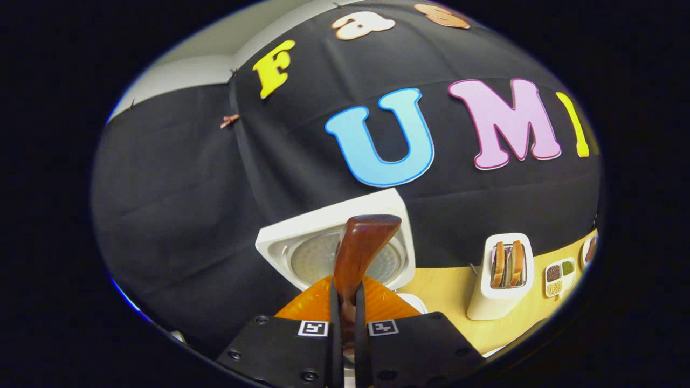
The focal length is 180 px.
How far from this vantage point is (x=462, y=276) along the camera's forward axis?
15.85 inches

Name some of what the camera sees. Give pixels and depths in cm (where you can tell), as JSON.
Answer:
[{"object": "white chopstick holder", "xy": [503, 280]}, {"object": "wooden spoon", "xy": [360, 242], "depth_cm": 9.5}, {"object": "lid", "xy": [318, 254], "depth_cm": 26.3}]

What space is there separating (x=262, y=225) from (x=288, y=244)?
513mm

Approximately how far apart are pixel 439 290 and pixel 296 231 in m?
0.475

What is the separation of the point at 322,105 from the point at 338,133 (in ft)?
0.409

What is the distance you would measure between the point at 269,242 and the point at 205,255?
2.637ft

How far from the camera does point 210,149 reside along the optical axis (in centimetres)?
57.7

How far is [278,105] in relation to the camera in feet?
1.636

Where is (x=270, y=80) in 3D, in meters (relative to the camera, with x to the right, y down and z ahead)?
(-0.285, -0.508, 0.459)

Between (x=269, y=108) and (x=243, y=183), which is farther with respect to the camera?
(x=243, y=183)

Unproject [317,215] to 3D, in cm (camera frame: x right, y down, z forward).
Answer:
(-4.1, 2.8, 24.4)

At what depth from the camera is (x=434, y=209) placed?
1.685 feet

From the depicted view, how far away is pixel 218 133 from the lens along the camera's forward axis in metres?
0.555

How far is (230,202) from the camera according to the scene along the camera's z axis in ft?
2.155

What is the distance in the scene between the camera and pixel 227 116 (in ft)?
1.795

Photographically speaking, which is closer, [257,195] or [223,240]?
[257,195]

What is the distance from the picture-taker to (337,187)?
0.586m

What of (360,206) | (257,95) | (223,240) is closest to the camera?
(360,206)
